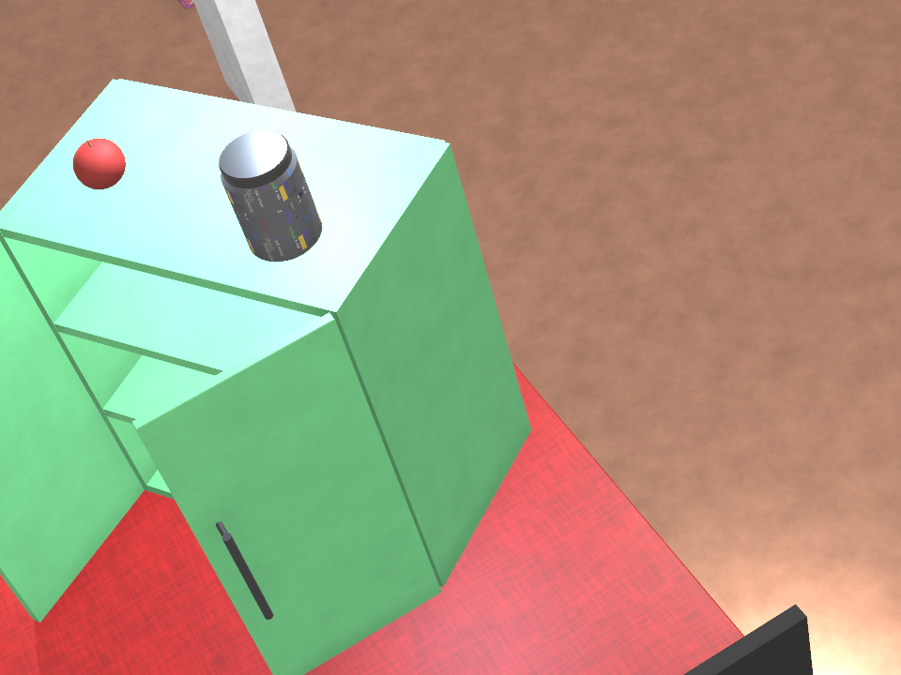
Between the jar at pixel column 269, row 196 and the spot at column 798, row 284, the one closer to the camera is the jar at pixel column 269, row 196.
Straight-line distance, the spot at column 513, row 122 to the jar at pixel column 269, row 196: 196 cm.
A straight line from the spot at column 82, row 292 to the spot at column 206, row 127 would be 29 cm long.
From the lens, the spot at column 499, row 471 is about 227 cm away.
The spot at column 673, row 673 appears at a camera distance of 204 cm.
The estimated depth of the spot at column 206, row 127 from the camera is 206 cm.
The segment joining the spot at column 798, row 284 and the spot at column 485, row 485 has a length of 119 cm.
